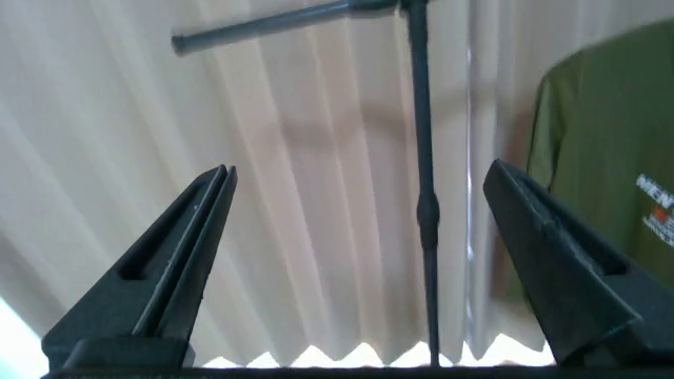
* **range the spot at pixel (200,24) to the spot at pixel (592,126) (m):** 0.61
* **lens-to-spot at pixel (592,126) distance (m):** 0.47
* **nearer the camera, the spot at pixel (295,291) or the spot at pixel (179,126):** spot at pixel (179,126)
* **the spot at pixel (291,138) depth from viewpoint (m):** 0.66
